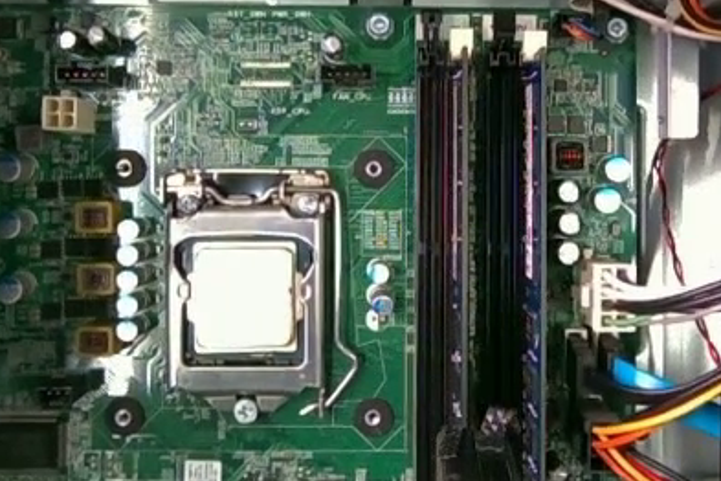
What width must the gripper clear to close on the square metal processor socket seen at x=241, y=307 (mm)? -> 31 mm.
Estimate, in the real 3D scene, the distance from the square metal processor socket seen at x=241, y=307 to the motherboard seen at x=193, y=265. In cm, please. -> 1.9 cm.
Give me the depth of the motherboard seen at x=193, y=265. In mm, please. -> 216 mm.
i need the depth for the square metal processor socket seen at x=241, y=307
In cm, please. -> 21.5 cm.
